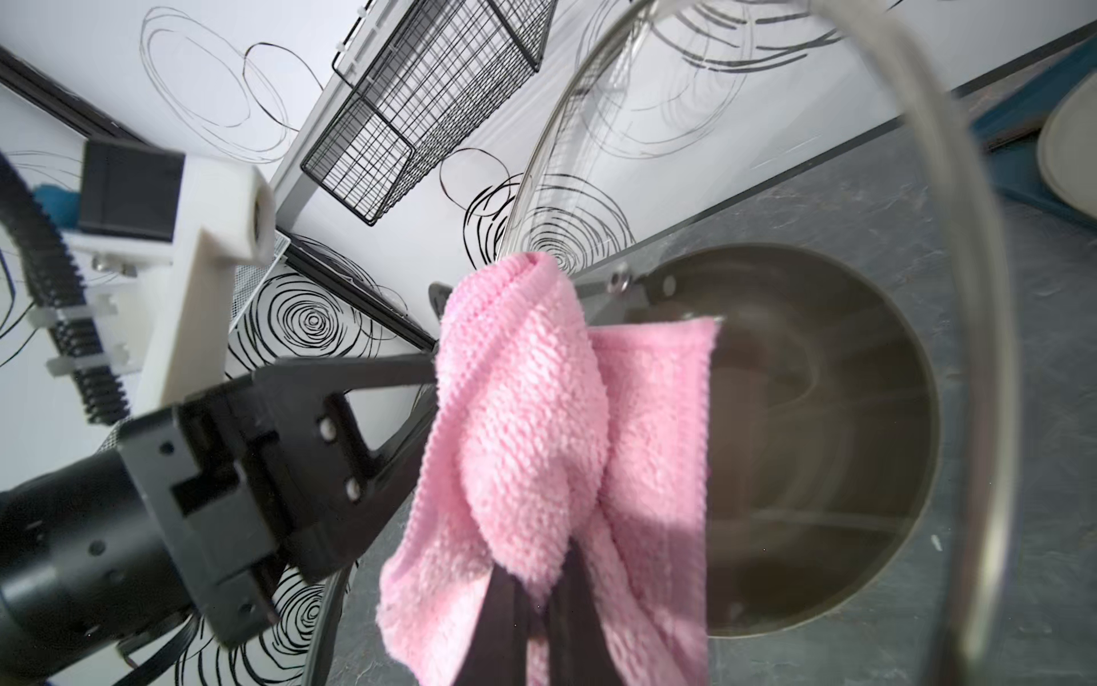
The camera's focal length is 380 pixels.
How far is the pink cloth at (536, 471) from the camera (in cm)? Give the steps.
Real size: about 6.4 cm
Opposite edges: (421, 468), (706, 476)
Size in pixels = sqrt((706 - 421)^2 + (476 - 468)^2) = 285 px
Distance from the camera = focal length * real size / size in pixels = 380 * 6.4 / 285 = 8.5 cm
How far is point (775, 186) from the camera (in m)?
0.48
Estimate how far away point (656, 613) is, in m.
0.08
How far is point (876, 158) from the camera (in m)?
0.41
